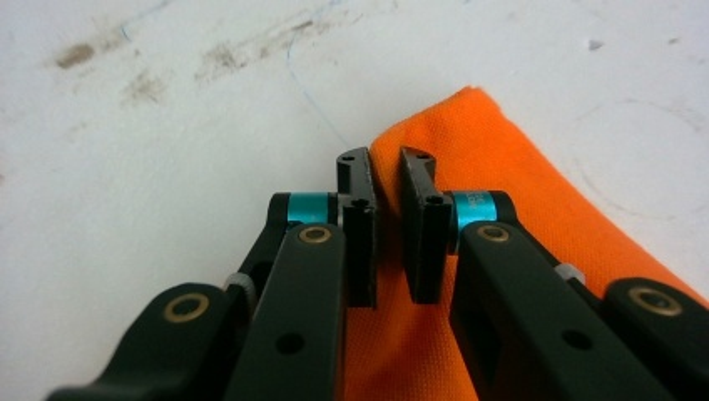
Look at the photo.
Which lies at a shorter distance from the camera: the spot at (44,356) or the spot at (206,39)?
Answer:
the spot at (44,356)
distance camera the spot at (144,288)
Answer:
about 12 cm
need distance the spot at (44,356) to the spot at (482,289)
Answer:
about 14 cm
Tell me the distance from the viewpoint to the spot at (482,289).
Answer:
about 7 cm
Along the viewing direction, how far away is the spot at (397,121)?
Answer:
about 15 cm
